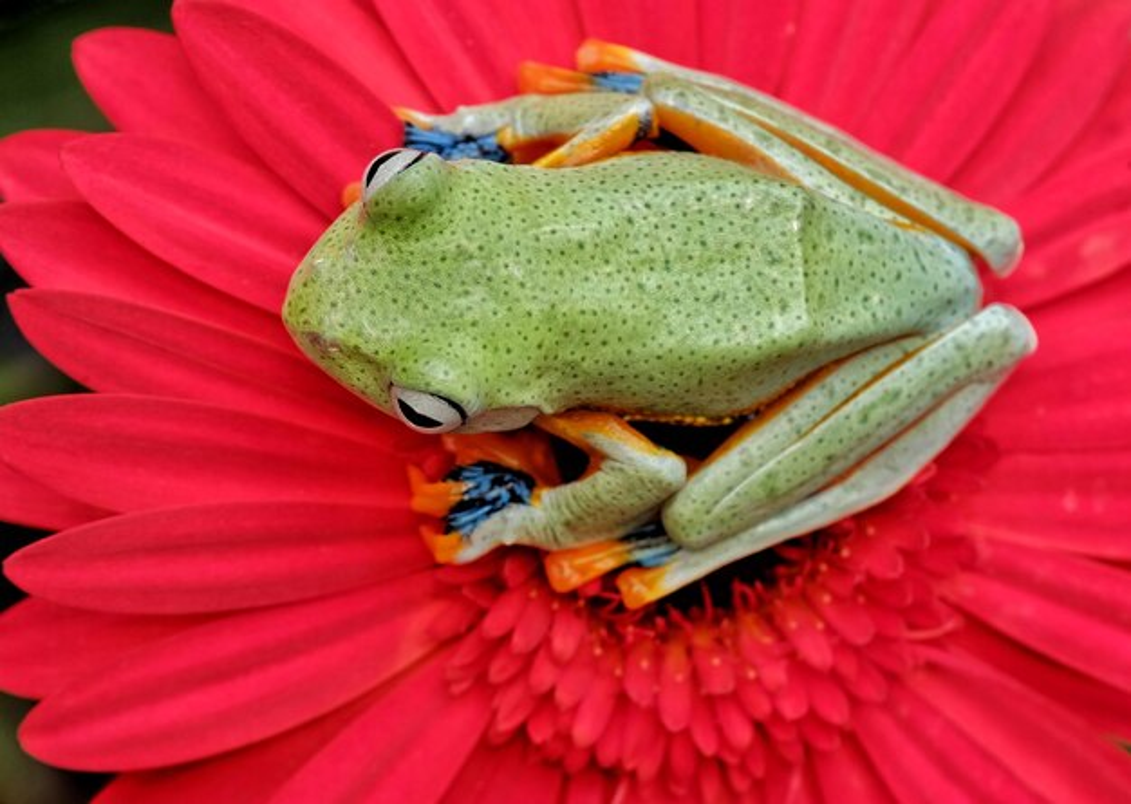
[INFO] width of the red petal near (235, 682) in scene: 1 cm
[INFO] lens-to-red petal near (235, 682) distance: 15 cm
